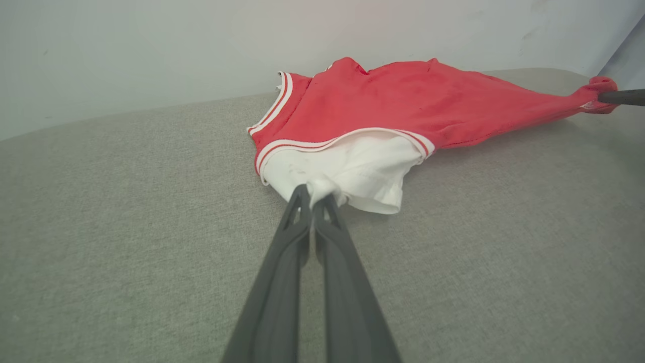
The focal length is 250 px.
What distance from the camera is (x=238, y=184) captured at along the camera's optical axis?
220 millimetres

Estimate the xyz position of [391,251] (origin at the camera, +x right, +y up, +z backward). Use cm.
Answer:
(5.0, -5.8, -17.7)

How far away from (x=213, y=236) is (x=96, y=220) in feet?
0.332

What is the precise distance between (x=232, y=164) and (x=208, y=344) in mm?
149

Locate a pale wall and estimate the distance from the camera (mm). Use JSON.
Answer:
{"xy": [151, 46], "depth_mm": 415}

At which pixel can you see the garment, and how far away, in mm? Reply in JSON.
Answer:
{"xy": [383, 116], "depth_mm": 269}

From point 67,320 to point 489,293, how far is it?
0.872 feet

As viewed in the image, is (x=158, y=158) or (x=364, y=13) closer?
(x=158, y=158)

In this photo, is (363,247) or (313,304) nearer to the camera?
(313,304)

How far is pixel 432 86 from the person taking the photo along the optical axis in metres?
0.348

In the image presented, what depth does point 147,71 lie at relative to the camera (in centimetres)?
43.8

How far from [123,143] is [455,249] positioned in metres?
0.342

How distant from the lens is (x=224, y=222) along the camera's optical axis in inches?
7.52

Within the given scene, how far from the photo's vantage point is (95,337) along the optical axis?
134mm

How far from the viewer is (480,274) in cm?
16.8

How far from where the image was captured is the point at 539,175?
237mm

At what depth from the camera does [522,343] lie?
0.140 metres

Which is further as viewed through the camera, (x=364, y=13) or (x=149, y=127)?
(x=364, y=13)

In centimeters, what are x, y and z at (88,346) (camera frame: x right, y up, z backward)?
(-13.3, -10.0, -13.0)
